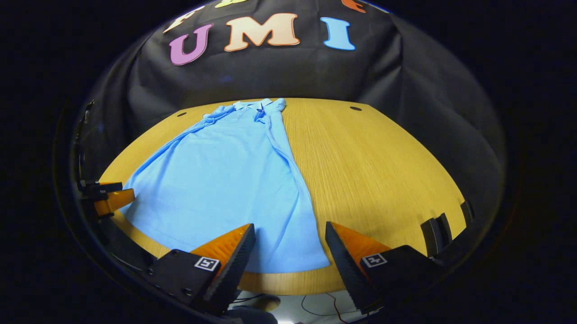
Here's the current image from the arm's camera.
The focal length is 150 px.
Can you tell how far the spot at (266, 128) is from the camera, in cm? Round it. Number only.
34
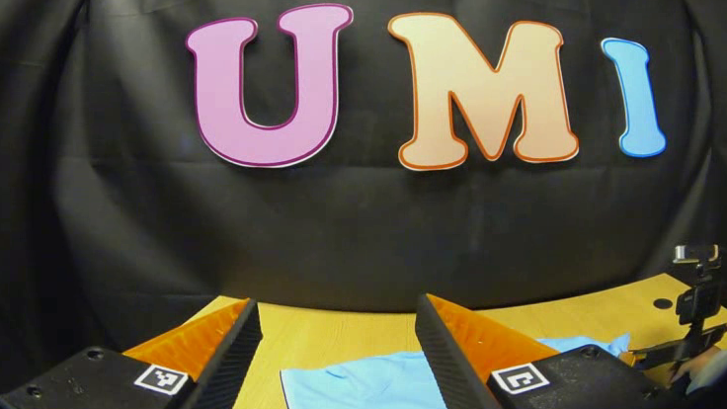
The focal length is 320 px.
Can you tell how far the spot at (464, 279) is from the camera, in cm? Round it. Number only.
53
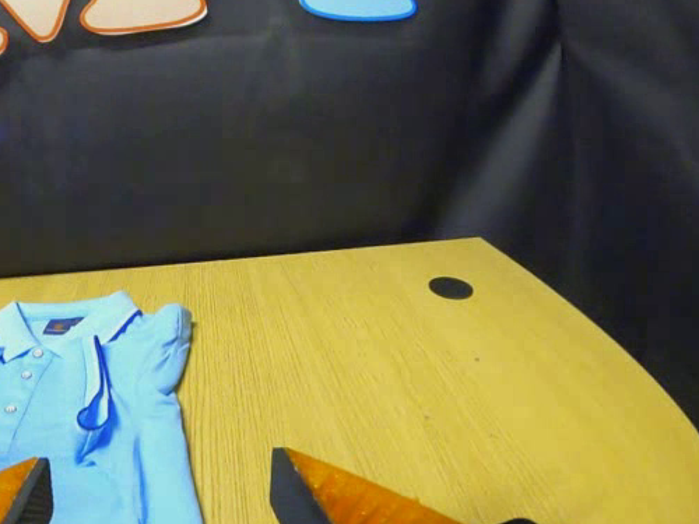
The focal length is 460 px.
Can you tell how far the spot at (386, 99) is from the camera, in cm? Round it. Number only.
56
